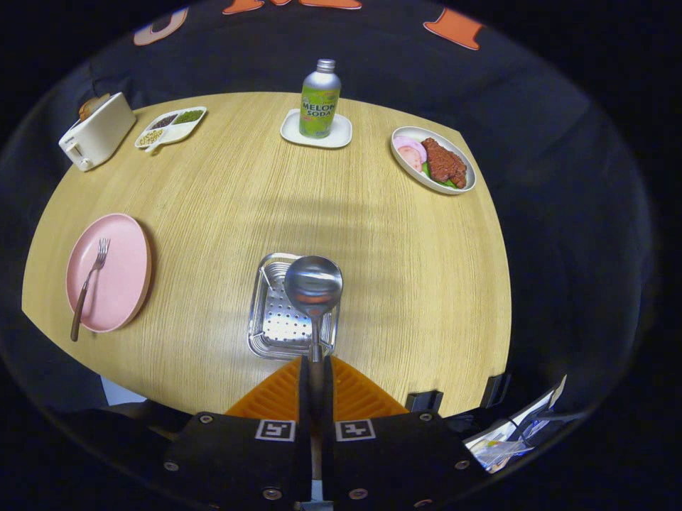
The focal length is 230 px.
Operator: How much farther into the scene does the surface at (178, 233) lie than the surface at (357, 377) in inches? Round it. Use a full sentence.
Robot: Seen from the camera, the surface at (178, 233) lies further off than the surface at (357, 377) by about 6 inches.
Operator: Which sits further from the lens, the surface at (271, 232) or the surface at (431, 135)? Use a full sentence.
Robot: Between the surface at (431, 135) and the surface at (271, 232), the more distant from the lens is the surface at (431, 135).
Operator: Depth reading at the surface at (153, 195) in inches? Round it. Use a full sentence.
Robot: Along the camera's viewing axis, the surface at (153, 195) is 11 inches out.
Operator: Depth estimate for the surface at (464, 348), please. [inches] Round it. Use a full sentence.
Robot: The camera depth at the surface at (464, 348) is 11 inches.
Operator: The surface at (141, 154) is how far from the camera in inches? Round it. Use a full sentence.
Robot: The range from the camera to the surface at (141, 154) is 12 inches.
